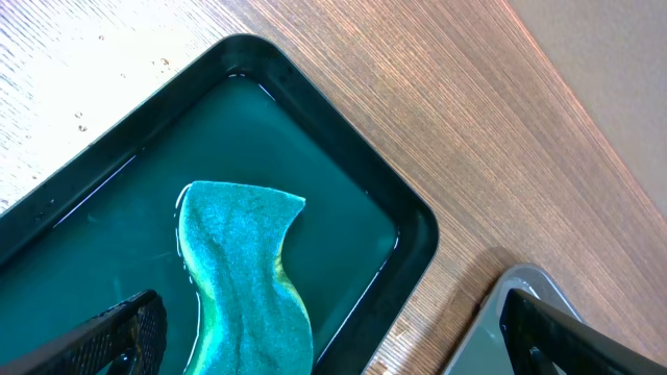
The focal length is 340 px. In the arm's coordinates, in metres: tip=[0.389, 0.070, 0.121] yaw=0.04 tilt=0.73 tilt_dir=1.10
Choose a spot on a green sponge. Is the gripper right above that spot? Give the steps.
Green sponge: at (237, 217)
Where the gripper would land: (258, 276)
Gap right in the picture ≈ -0.013 m
Gap up in the picture ≈ 0.032 m
Picture right, in the arm's axes = (cos(yaw), sin(yaw)) = (cos(0.04), sin(0.04)) = (0.999, 0.040)
Picture up, in the arm's axes = (-sin(yaw), cos(yaw)) = (-0.040, 0.999)
Move = gap right · picture right + gap up · picture up = -0.013 · (0.999, 0.040) + 0.032 · (-0.040, 0.999) = (-0.014, 0.031) m
New position = tip + move = (0.389, 0.070) + (-0.014, 0.031) = (0.375, 0.101) m
Length of the move = √((-0.014)² + 0.031²) = 0.034 m
Lined up (within 0.02 m)? 0.034 ≥ 0.02, so no
